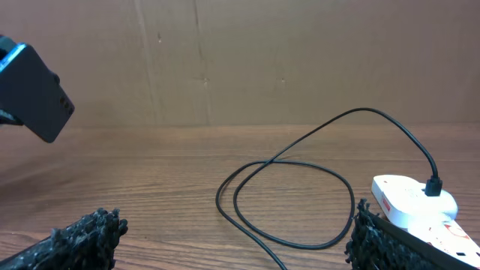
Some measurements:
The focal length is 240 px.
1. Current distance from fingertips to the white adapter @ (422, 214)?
10.6 in
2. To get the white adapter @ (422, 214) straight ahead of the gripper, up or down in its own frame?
down
